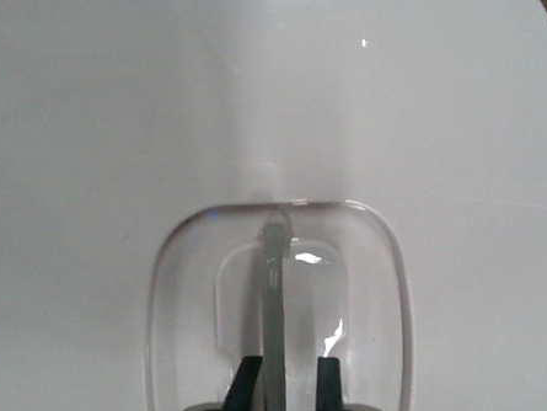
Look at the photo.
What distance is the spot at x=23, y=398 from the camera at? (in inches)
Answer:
Roughly 6.6in from the viewpoint.
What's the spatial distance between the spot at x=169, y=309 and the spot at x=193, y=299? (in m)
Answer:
The distance is about 0.009m.
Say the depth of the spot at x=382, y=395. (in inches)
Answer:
Maybe 7.1in.
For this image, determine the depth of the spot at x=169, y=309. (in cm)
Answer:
The camera is 17.2cm from the spot at x=169, y=309.
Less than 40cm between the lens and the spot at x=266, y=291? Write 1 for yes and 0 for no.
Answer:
1
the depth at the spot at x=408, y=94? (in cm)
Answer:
That's 17.0cm.
